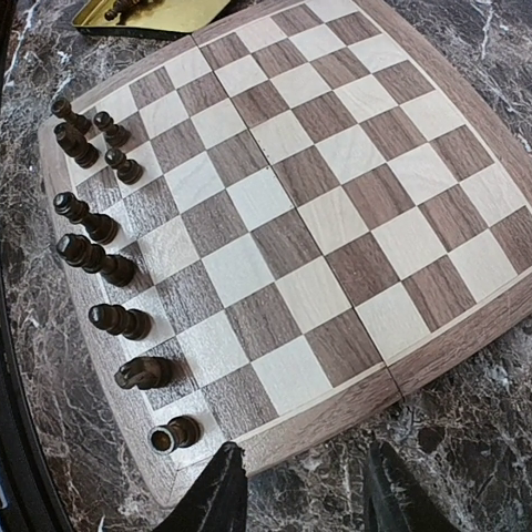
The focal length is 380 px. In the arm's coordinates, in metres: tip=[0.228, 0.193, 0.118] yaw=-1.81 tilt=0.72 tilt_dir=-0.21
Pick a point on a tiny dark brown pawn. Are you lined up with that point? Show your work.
Tiny dark brown pawn: at (61, 108)
Spot straight below the gripper: (310, 421)
Error right in the image ≈ -0.160 m
Error up in the image ≈ 0.181 m
Image right, in the arm's axes = (cos(yaw), sin(yaw)) = (cos(-1.81), sin(-1.81)) = (-0.237, -0.972)
Image up, in the arm's axes = (-sin(yaw), cos(yaw)) = (0.972, -0.237)
Move = error right × image right + error up × image up = -0.160 × (-0.237, -0.972) + 0.181 × (0.972, -0.237) = (0.214, 0.113) m
Goal = tip + move = (0.228, 0.193) + (0.214, 0.113) = (0.442, 0.306) m
Distance to move = √(0.214² + 0.113²) = 0.242 m
Lined up (within 0.02 m)? 0.242 ≥ 0.02, so no
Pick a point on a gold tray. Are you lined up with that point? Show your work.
Gold tray: at (160, 19)
Spot straight below the gripper: (310, 421)
Error right in the image ≈ -0.136 m
Error up in the image ≈ 0.327 m
Image right, in the arm's axes = (cos(yaw), sin(yaw)) = (cos(-1.81), sin(-1.81)) = (-0.237, -0.972)
Image up, in the arm's axes = (-sin(yaw), cos(yaw)) = (0.972, -0.237)
Move = error right × image right + error up × image up = -0.136 × (-0.237, -0.972) + 0.327 × (0.972, -0.237) = (0.350, 0.055) m
Goal = tip + move = (0.228, 0.193) + (0.350, 0.055) = (0.578, 0.248) m
Distance to move = √(0.350² + 0.055²) = 0.354 m
Lined up (within 0.02 m)? 0.354 ≥ 0.02, so no
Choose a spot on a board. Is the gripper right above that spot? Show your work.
Board: at (339, 224)
Spot straight below the gripper: (310, 421)
Error right in the image ≈ 0.017 m
Error up in the image ≈ 0.101 m
Image right, in the arm's axes = (cos(yaw), sin(yaw)) = (cos(-1.81), sin(-1.81)) = (-0.237, -0.972)
Image up, in the arm's axes = (-sin(yaw), cos(yaw)) = (0.972, -0.237)
Move = error right × image right + error up × image up = 0.017 × (-0.237, -0.972) + 0.101 × (0.972, -0.237) = (0.094, -0.040) m
Goal = tip + move = (0.228, 0.193) + (0.094, -0.040) = (0.322, 0.153) m
Distance to move = √(0.094² + (-0.040)²) = 0.102 m
Lined up (within 0.02 m)? 0.102 ≥ 0.02, so no
